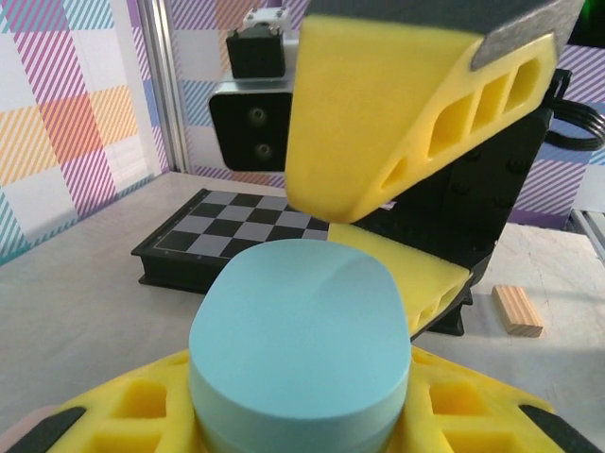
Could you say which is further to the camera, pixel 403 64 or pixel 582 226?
pixel 582 226

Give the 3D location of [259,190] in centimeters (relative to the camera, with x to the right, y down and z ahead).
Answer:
(-6.6, -6.6, 65.4)

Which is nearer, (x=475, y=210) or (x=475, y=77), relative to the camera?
(x=475, y=77)

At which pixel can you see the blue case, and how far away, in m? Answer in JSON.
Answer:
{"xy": [300, 348], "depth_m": 0.059}

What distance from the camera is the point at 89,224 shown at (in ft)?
1.830

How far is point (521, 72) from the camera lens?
0.078m

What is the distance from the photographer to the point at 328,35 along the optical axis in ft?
0.221

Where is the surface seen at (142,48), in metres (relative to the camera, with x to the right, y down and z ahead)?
(-0.285, -0.330, 0.677)

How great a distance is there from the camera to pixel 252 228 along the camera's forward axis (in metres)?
0.458

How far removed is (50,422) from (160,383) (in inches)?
0.66

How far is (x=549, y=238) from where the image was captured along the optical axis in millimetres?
510

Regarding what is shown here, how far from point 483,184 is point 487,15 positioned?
0.082 metres

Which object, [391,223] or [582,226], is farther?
[582,226]

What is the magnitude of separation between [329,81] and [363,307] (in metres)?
0.042

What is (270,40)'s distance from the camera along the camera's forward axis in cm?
14.6

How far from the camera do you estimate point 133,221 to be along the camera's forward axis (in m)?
0.562

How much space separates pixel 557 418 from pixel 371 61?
0.212 ft

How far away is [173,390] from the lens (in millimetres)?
65
